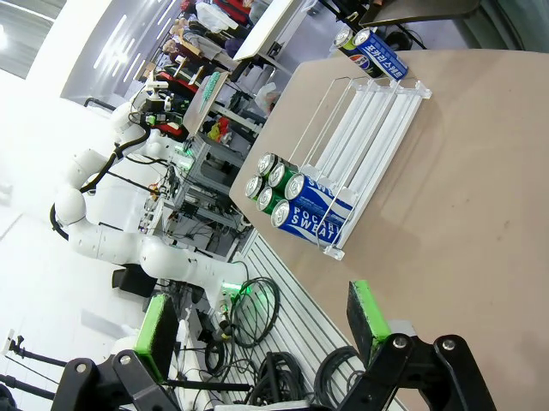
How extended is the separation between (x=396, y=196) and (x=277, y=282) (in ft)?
1.832

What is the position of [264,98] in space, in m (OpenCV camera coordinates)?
(-0.085, -0.929, 2.445)

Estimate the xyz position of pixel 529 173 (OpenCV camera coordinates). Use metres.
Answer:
(0.352, -0.053, 0.324)

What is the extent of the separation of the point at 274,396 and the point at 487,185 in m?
0.681

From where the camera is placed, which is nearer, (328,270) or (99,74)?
(328,270)

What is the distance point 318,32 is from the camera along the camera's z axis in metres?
3.076

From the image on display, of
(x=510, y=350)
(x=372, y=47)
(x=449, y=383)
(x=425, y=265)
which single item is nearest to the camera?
(x=449, y=383)

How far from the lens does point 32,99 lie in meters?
2.763

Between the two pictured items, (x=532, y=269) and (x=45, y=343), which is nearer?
(x=532, y=269)

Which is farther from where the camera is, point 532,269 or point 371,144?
point 371,144

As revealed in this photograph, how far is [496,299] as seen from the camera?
315 millimetres

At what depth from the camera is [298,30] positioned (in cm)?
361.5

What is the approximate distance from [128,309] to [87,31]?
373.8cm

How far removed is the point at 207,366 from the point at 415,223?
1.006m

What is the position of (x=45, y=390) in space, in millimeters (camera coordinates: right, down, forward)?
(-610, 478, 561)

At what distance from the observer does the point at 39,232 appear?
270.6cm

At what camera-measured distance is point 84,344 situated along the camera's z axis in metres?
1.928

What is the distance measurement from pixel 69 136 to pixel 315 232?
365.1 centimetres

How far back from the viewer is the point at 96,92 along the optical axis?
3813mm

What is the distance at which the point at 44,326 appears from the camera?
5.879ft

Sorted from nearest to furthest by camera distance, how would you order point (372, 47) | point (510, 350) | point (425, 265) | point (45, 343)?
point (510, 350) → point (425, 265) → point (372, 47) → point (45, 343)

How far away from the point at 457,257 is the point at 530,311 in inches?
5.48

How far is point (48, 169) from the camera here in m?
2.921
